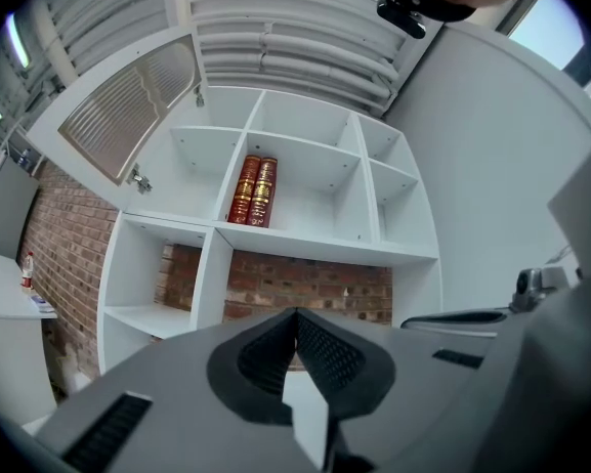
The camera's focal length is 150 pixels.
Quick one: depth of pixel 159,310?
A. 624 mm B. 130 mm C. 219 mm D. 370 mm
D
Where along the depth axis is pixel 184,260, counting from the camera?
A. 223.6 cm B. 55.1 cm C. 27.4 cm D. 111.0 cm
B
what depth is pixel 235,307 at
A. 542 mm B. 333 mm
A
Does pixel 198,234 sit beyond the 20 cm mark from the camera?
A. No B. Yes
B
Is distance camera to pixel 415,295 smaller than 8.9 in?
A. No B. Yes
A
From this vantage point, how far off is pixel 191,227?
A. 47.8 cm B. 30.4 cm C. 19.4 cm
B
